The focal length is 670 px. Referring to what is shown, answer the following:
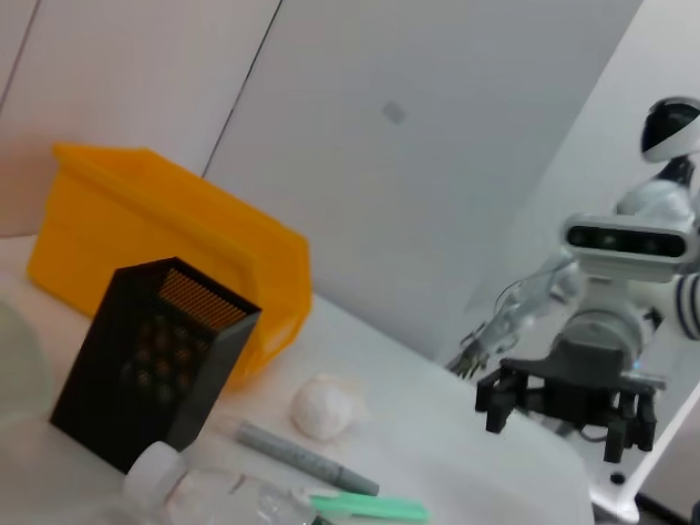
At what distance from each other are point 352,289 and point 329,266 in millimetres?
45

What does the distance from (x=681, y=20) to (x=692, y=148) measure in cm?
61.8

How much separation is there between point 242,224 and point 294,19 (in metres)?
0.36

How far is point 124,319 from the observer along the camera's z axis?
0.39m

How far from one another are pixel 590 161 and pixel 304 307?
2.05m

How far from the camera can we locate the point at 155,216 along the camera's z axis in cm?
51.3

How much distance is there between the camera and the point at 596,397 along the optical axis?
505mm

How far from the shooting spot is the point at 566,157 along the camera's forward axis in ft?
8.01

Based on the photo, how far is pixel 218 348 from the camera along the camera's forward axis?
0.39 metres

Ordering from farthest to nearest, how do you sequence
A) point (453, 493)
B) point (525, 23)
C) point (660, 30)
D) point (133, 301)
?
point (660, 30) > point (525, 23) > point (453, 493) > point (133, 301)

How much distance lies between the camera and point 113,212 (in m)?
0.52

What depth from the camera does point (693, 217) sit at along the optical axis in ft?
6.07

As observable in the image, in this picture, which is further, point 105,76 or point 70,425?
point 105,76

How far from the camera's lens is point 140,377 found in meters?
0.39

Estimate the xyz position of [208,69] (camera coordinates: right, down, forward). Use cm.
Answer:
(-16.4, -22.5, 78.8)

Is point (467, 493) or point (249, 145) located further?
point (249, 145)

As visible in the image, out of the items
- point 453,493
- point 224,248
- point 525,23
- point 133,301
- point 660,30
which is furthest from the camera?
point 660,30

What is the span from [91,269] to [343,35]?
1.569 feet

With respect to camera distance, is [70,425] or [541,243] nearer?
[70,425]

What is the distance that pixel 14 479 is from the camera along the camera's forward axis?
36.0 cm

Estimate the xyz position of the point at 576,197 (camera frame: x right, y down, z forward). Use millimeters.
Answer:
(813, -233, 2446)

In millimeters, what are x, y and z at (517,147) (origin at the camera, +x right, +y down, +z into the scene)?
(209, -143, 848)

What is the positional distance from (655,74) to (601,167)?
35.0cm
